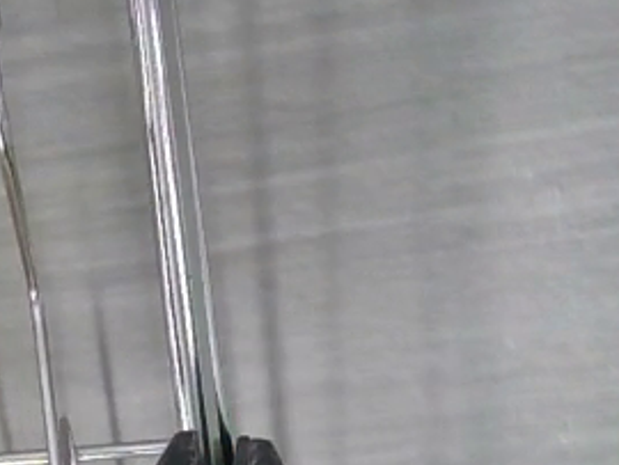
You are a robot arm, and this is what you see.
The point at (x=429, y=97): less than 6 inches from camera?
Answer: No.
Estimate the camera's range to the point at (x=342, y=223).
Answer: Roughly 9 inches.
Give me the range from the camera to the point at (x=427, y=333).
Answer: Around 9 inches.
